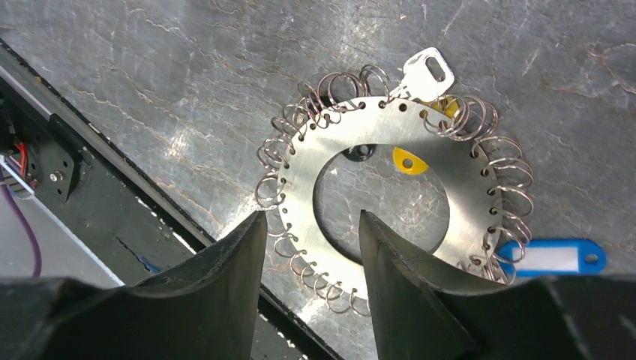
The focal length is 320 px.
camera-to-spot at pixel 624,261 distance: 163 mm
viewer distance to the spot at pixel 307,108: 201 mm
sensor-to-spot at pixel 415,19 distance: 165 mm
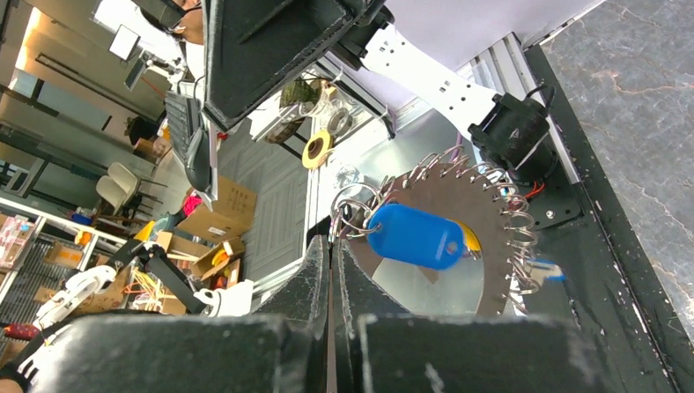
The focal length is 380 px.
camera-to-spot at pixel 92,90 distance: 4842 mm
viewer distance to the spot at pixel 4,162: 4469 mm
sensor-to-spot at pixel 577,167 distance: 543 mm
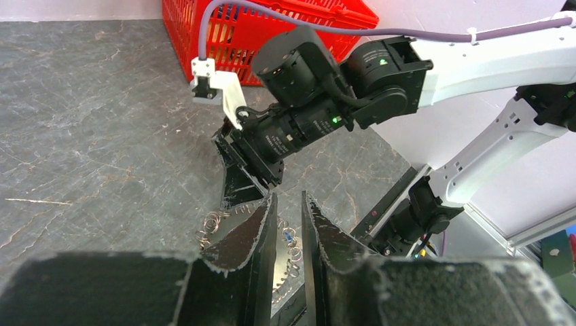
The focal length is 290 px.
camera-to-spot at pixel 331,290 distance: 49 mm
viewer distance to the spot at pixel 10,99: 447 mm
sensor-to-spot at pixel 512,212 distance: 750 mm
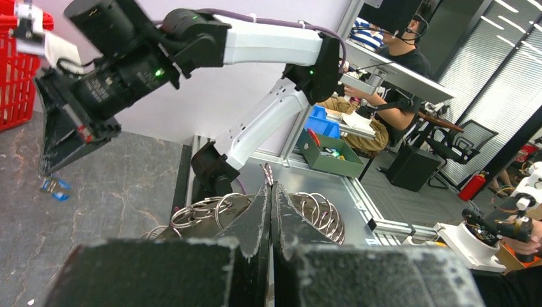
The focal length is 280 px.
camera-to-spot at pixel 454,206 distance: 3327 mm
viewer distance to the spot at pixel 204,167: 520 mm
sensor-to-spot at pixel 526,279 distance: 748 mm
